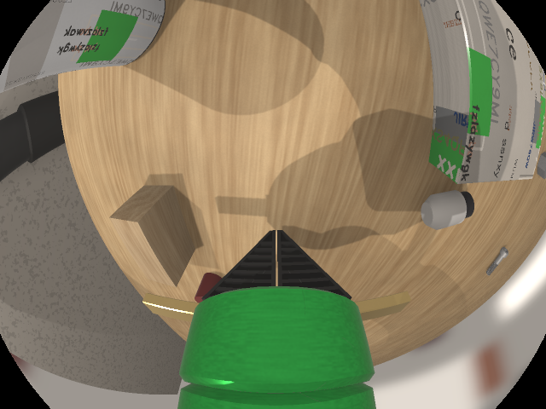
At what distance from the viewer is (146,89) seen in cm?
7.7

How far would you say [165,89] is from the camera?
0.077 m

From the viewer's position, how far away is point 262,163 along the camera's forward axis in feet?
0.321

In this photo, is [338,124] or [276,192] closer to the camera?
[338,124]

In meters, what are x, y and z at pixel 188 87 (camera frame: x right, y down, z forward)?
(-0.043, -0.060, 0.077)

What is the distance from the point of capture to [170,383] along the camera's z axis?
53.7 centimetres

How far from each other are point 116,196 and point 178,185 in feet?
0.254

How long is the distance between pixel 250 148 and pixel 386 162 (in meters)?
0.075

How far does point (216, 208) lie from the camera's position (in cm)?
11.8

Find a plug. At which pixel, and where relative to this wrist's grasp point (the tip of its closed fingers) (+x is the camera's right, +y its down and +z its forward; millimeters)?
[447,209], offset (100, -18, -36)

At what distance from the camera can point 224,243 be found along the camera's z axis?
13.6cm

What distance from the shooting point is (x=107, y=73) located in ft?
0.221

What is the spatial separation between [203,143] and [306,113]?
0.056 m

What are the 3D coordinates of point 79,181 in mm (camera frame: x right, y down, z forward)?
(-203, -25, 121)

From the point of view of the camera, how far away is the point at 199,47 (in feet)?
0.211

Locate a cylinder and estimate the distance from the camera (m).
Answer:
[206, 285], 0.150 m

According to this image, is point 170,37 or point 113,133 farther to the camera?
point 113,133

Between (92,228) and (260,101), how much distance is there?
0.448 meters
